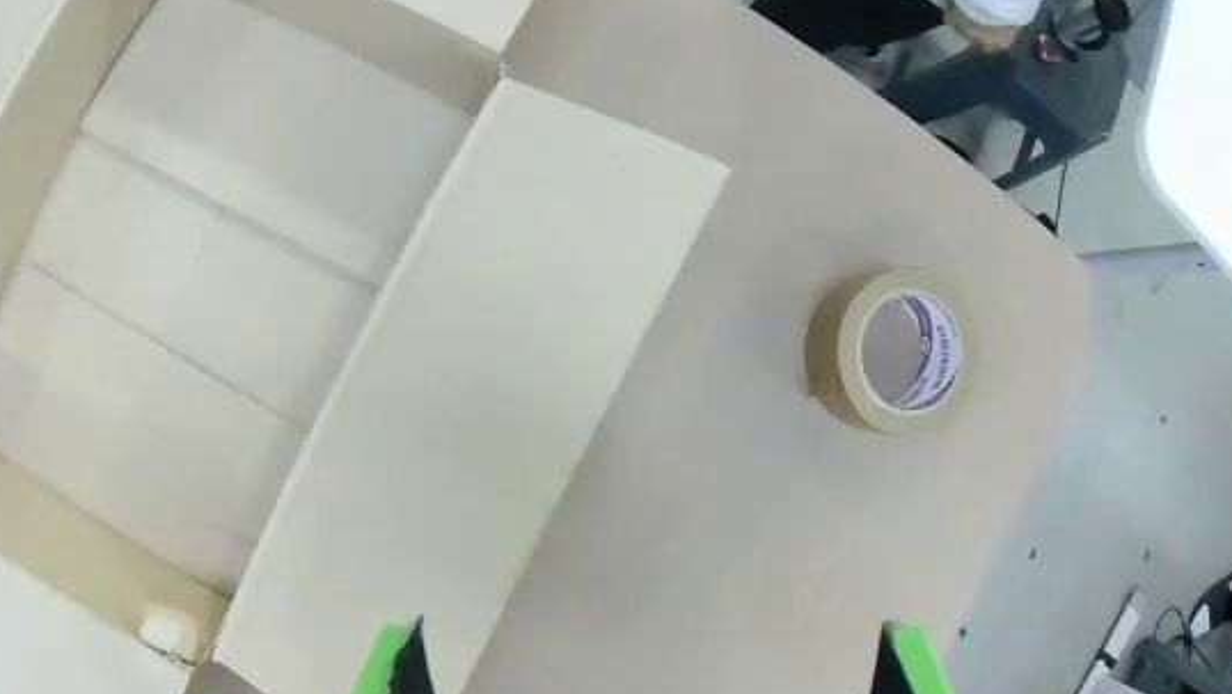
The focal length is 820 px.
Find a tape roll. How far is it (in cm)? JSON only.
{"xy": [889, 340], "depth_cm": 55.2}
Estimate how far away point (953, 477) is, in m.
0.570
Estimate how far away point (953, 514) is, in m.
0.572
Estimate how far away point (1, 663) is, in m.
0.360
